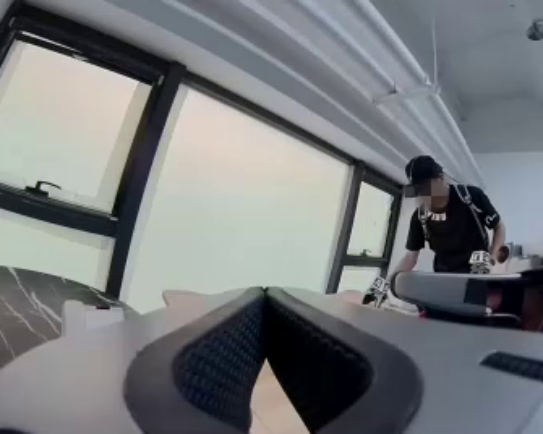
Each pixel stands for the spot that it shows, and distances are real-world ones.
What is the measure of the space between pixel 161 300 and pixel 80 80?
1244mm

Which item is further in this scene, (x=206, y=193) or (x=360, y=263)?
(x=360, y=263)

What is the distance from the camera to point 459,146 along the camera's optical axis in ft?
5.566

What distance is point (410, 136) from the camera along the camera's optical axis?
1.794m

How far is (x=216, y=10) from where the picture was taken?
2.871 ft

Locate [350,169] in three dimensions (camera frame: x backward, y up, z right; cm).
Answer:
(-207.1, 40.7, 70.3)

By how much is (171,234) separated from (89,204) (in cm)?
44.8

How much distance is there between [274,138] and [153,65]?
892 mm

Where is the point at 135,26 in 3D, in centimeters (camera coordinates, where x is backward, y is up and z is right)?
(-77.1, 80.2, -60.1)

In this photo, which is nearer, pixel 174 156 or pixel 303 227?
pixel 174 156

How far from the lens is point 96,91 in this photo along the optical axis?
0.939 meters

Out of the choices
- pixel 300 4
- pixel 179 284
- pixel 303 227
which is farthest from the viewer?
pixel 303 227

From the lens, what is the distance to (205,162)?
53.22 inches

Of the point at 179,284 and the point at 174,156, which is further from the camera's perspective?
the point at 179,284

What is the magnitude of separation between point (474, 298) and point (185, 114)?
1400mm

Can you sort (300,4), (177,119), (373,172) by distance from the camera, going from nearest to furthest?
(300,4) < (177,119) < (373,172)

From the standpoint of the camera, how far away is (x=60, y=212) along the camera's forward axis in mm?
922

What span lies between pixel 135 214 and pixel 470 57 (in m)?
3.359

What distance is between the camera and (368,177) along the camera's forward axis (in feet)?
7.138

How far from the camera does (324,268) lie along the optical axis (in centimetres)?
207.3

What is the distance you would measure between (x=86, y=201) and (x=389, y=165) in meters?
2.205

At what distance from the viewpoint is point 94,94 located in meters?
0.941

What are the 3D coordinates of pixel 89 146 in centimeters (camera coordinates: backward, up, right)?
(-98.9, 31.0, -88.6)
